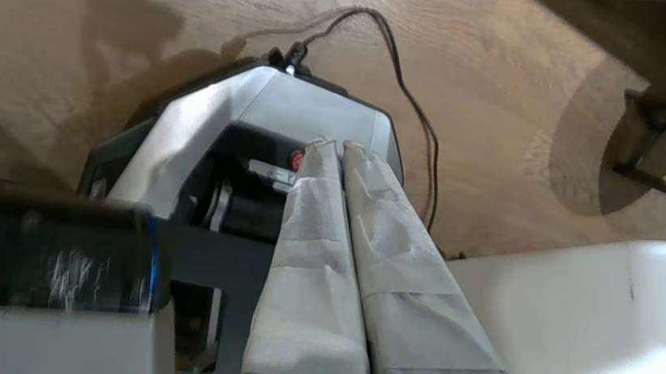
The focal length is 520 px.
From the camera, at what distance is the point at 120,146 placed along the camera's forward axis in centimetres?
75.5

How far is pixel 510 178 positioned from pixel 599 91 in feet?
1.013

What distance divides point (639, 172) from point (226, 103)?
48.24 inches

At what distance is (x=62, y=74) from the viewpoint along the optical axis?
88.4cm

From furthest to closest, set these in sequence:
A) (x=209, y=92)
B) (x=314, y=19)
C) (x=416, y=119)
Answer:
(x=416, y=119)
(x=314, y=19)
(x=209, y=92)

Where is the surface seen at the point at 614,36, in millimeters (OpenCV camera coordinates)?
(674, -364, 1317)

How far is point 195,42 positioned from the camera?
95.1 cm

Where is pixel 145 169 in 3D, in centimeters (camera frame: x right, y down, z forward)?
(-28.0, -2.6, 76.2)

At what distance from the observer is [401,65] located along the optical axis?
1.131m

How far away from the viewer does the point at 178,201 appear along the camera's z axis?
2.627 feet

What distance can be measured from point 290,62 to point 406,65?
399 millimetres

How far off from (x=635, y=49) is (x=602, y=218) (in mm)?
493

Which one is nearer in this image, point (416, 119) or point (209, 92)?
point (209, 92)

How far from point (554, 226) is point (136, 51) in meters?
1.202

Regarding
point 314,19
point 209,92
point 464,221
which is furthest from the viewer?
point 464,221

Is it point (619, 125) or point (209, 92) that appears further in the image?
point (619, 125)

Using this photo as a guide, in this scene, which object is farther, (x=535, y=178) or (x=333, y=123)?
(x=535, y=178)

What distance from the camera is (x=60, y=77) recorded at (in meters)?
0.884

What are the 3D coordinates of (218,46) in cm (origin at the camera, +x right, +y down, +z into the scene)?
(-21.6, -26.3, 97.0)

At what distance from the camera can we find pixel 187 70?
965 millimetres

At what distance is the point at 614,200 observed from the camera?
157.4 centimetres

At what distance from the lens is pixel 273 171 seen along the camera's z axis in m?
0.844

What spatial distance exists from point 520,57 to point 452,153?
265mm
